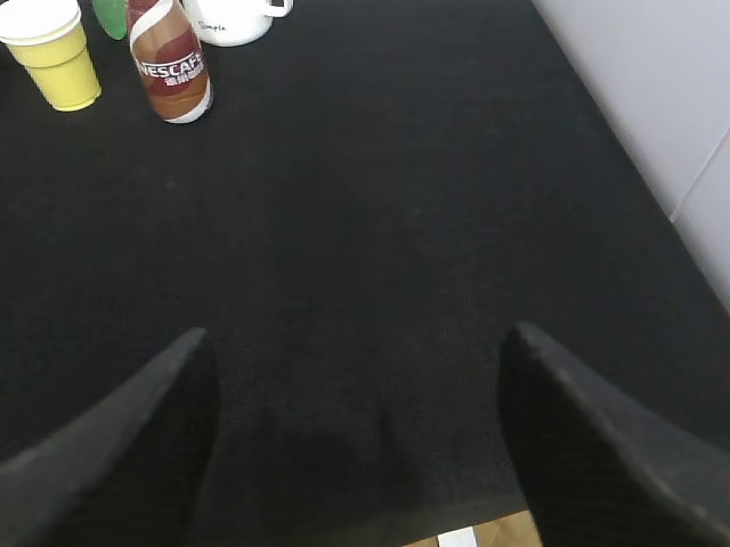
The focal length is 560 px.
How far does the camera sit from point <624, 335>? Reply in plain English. Depth: 36.5 cm.
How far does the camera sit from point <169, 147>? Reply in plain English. Depth: 48.7 cm.
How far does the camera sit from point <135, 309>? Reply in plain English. Depth: 39.4 cm.
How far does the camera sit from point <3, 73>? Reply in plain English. Depth: 55.9 cm.
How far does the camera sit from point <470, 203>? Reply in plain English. Depth: 43.5 cm.
